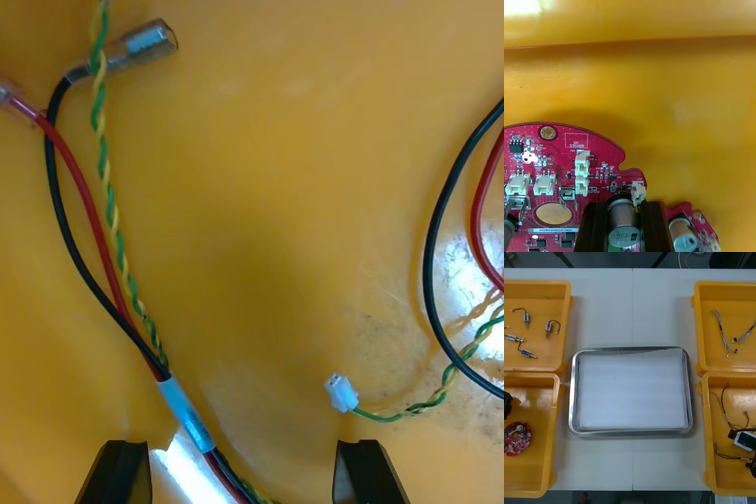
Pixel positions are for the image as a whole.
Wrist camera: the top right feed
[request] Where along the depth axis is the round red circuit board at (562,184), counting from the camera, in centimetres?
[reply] 10.2
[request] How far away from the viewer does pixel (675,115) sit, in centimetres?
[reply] 12.2
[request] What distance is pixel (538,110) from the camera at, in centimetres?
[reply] 10.9
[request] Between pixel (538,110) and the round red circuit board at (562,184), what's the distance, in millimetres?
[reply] 41
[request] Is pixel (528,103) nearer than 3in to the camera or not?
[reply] Nope.
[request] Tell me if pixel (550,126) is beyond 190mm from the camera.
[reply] Nope.
